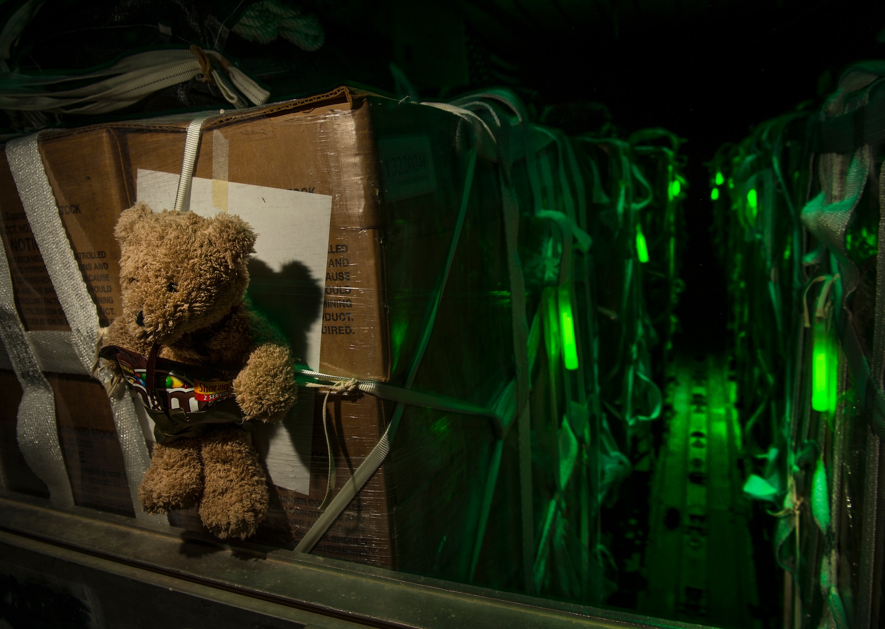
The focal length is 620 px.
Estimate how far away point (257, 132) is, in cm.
55.3
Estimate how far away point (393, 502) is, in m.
0.590
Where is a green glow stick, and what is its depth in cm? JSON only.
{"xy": [823, 369], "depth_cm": 83.8}
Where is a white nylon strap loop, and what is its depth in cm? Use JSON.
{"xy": [71, 301], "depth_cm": 67.6}
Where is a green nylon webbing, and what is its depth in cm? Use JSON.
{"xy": [397, 411], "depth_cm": 57.3}
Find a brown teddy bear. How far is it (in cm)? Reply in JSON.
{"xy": [197, 362], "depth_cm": 55.6}
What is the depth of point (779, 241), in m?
1.164
